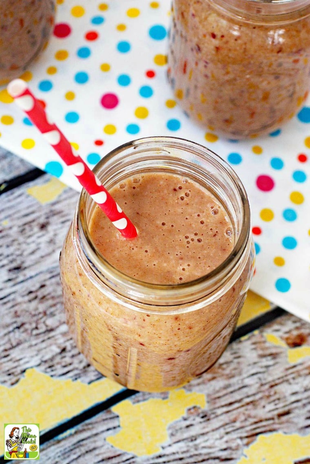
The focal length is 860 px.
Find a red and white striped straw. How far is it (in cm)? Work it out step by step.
Location: (69, 157)
Opposite edges: (11, 81), (133, 237)
Apparent span = sqrt((133 - 11)**2 + (237 - 81)**2) = 198 px
Real span ~ 7.8 cm
Distance = focal length * real span / apparent span = 860 * 7.8 / 198 = 33.9 cm
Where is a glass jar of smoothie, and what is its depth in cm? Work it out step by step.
Location: (162, 267)
Opposite edges: (136, 389), (184, 140)
Apparent span = sqrt((184 - 136)**2 + (389 - 140)**2) = 254 px
Real span ~ 12.0 cm
Distance = focal length * real span / apparent span = 860 * 12.0 / 254 = 40.6 cm
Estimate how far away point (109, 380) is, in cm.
47.6
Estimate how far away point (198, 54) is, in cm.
45.2
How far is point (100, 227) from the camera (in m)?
0.410
